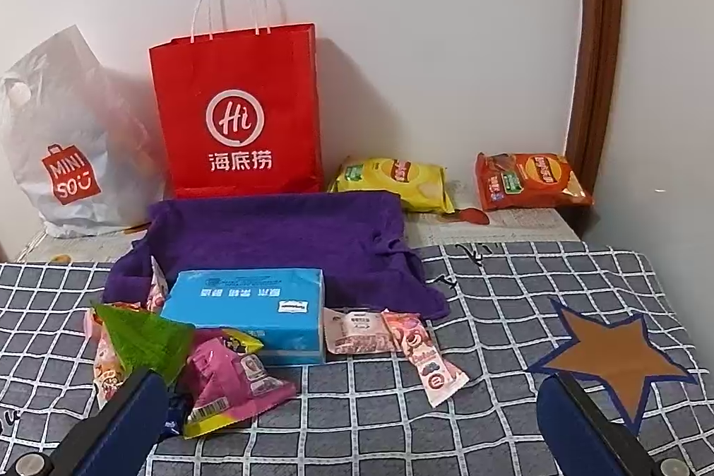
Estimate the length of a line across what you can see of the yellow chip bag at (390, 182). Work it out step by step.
Real size ≈ 16.4 cm
Edges: (338, 175), (445, 191)
Apparent size = √((445 - 338)² + (191 - 175)²) = 108 px
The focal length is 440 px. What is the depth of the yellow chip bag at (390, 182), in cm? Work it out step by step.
Distance from the camera = focal length × real size / apparent size = 440 × 16.4 / 108 = 66.8 cm
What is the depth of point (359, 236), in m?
0.581
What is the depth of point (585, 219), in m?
0.756
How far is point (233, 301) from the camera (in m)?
0.394
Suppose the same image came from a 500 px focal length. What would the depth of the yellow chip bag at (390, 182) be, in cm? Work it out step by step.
Distance from the camera = focal length × real size / apparent size = 500 × 16.4 / 108 = 75.9 cm
